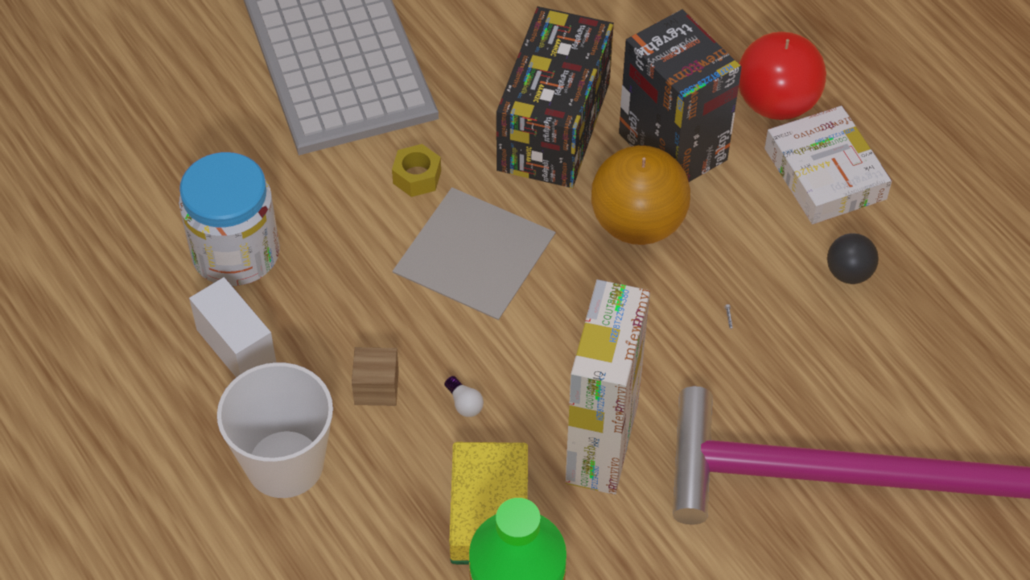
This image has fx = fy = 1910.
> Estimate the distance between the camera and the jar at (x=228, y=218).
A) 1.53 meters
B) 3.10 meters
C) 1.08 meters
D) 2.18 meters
A
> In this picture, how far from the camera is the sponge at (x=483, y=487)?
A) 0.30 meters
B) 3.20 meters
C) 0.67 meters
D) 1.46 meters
D
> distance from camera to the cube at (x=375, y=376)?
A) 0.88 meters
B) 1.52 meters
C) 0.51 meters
B
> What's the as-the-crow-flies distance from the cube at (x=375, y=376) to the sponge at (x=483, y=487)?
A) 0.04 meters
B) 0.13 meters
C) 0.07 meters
B
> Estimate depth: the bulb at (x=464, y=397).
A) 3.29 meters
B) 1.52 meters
B
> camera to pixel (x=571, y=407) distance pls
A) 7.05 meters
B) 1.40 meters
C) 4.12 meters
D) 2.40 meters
B
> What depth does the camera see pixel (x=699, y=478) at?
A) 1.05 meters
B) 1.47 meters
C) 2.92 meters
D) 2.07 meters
B
